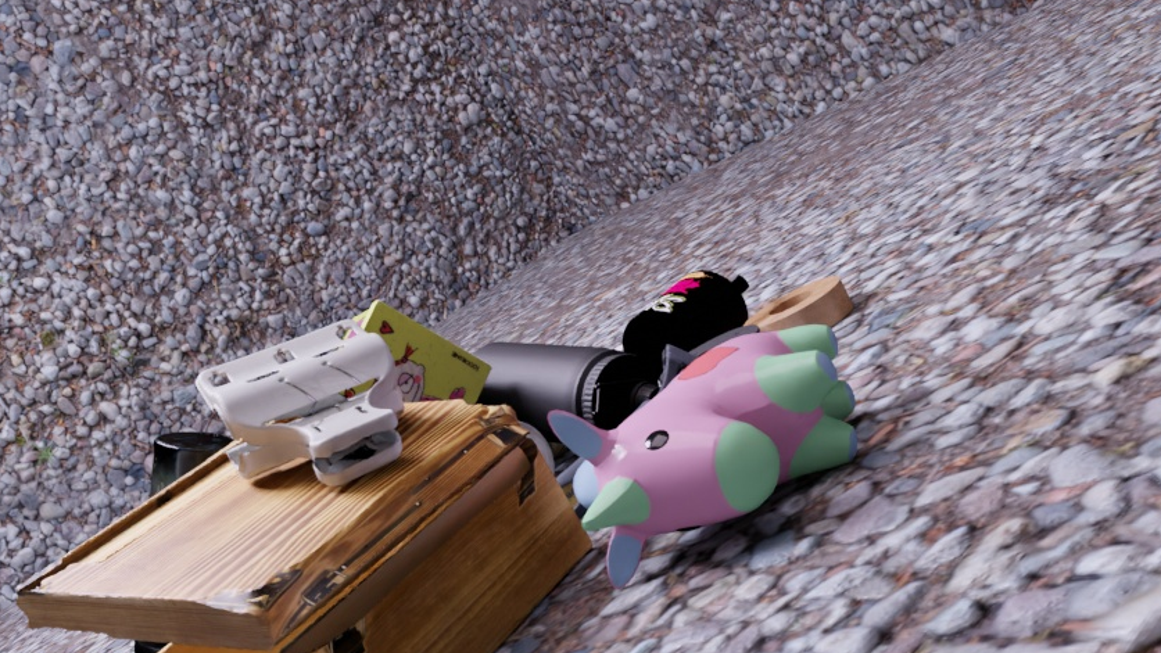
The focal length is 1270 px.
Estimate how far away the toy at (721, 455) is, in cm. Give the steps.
Opposite edges: (579, 504), (849, 385)
True size across the line of sight: about 18.6 cm
Apparent size = sqrt((849 - 579)^2 + (504 - 385)^2) = 295 px
Distance from the camera = focal length * true size / apparent size = 1270 * 18.6 / 295 = 80.1 cm
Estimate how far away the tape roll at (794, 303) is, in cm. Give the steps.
Opposite edges: (746, 324), (841, 282)
True size across the line of sight: about 9.2 cm
Apparent size = sqrt((841 - 746)^2 + (324 - 282)^2) = 104 px
Distance from the camera = focal length * true size / apparent size = 1270 * 9.2 / 104 = 112.3 cm
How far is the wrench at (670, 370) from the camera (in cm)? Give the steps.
Opposite edges: (755, 326), (578, 512)
True size across the line of sight: about 20.2 cm
Apparent size = sqrt((755 - 578)^2 + (512 - 326)^2) = 257 px
Distance from the camera = focal length * true size / apparent size = 1270 * 20.2 / 257 = 99.8 cm
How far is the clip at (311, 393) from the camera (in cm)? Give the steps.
Opposite edges: (229, 454), (401, 393)
True size across the line of sight: about 12.3 cm
Apparent size = sqrt((401 - 229)^2 + (454 - 393)^2) = 182 px
Distance from the camera = focal length * true size / apparent size = 1270 * 12.3 / 182 = 85.8 cm
